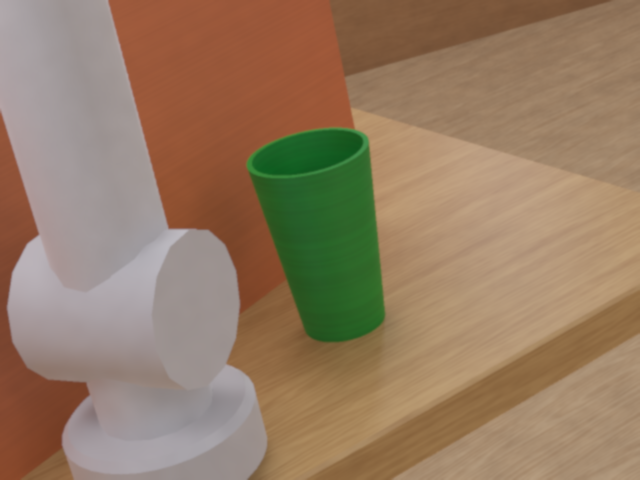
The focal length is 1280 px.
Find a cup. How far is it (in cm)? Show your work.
Location: (324, 228)
Opposite edges: (305, 131), (325, 341)
Apparent size = √((325 - 305)² + (341 - 131)²) = 211 px
Actual size ≈ 11.9 cm
Depth = focal length · actual size / apparent size = 1280 · 11.9 / 211 = 72.2 cm
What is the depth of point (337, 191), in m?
0.674
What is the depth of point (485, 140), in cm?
292.4
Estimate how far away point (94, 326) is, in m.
0.567
